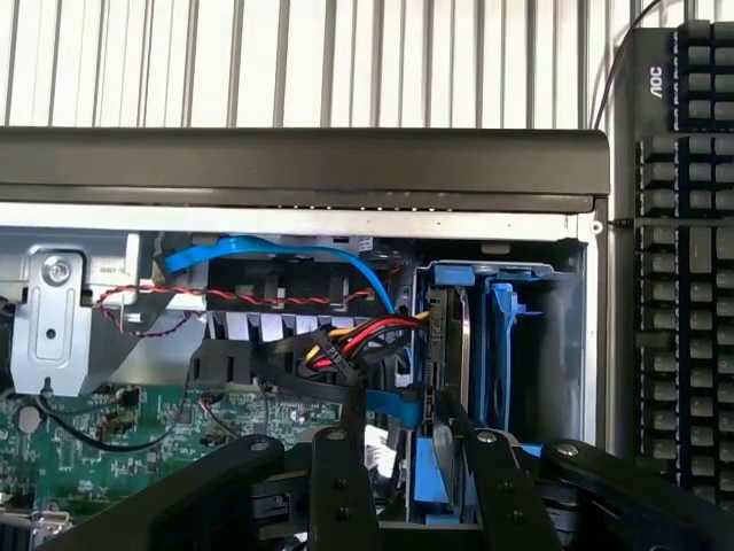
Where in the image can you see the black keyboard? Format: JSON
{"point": [681, 229]}

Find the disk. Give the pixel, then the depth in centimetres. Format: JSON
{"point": [451, 346], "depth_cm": 20}

